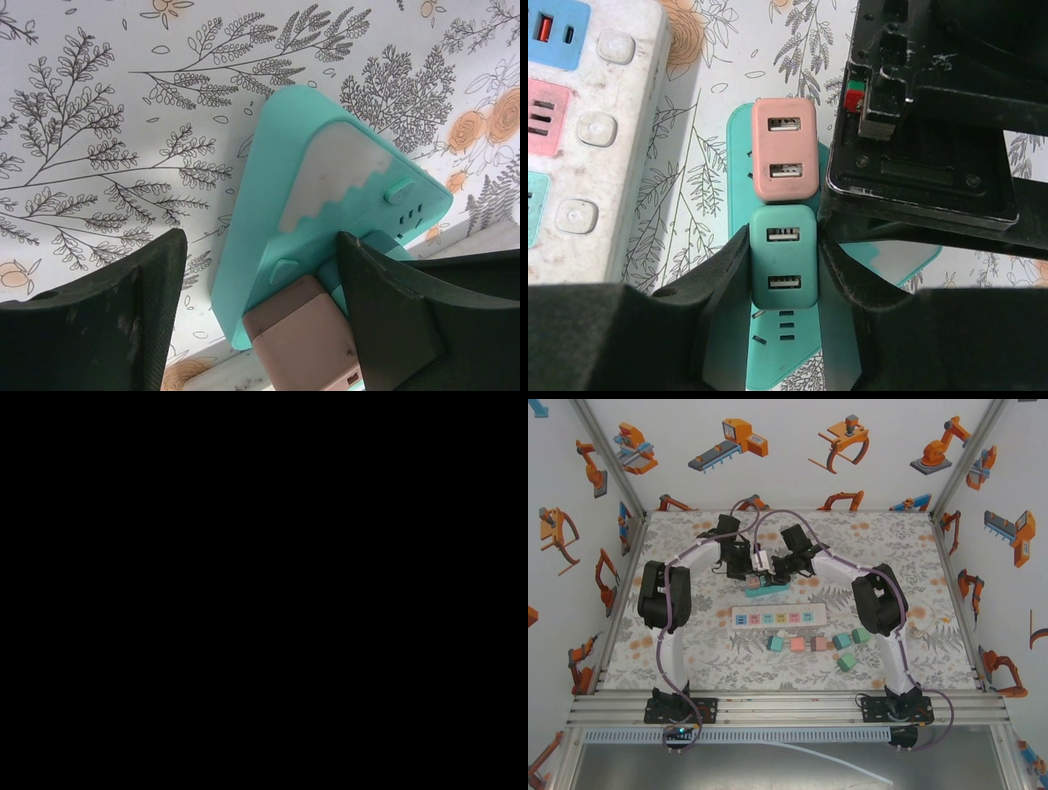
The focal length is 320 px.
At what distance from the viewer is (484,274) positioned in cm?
12.3

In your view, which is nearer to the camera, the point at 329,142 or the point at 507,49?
the point at 329,142

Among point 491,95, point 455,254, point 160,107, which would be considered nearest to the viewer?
point 160,107

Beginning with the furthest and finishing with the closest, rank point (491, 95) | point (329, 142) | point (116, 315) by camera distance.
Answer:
1. point (491, 95)
2. point (329, 142)
3. point (116, 315)

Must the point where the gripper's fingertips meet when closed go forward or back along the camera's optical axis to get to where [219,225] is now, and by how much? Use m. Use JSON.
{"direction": "forward", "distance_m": 0.019}

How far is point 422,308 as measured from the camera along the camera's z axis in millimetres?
67

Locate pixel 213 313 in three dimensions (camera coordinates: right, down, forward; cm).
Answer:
(-2.7, 7.2, 19.5)

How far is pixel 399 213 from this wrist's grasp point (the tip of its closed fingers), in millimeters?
71

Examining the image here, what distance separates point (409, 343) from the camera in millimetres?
73

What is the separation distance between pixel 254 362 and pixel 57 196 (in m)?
0.159

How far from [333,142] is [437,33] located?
0.373 ft

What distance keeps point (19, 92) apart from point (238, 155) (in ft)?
0.291

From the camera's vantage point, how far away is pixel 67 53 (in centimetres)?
11.2

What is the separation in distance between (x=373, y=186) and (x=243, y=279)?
70 mm

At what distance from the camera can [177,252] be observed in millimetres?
134

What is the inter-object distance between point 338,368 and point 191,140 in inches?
4.36

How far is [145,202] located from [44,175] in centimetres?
4.1

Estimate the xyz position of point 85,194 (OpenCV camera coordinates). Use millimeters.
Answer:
(-73, -1, 135)

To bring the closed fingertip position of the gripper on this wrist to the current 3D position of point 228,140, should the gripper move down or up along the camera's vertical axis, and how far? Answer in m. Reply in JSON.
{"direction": "up", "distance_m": 0.045}

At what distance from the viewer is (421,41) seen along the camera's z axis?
0.548 ft

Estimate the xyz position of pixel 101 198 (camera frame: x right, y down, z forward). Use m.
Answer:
(-0.068, 0.001, 0.139)

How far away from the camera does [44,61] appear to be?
110 mm

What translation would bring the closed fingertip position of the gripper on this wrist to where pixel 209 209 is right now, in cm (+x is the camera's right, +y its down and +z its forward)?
(-2.5, -1.2, 1.3)

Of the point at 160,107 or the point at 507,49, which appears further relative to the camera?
the point at 507,49

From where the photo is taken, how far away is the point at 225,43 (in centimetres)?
13.1

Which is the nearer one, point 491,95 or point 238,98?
point 238,98

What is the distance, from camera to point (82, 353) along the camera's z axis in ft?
0.215
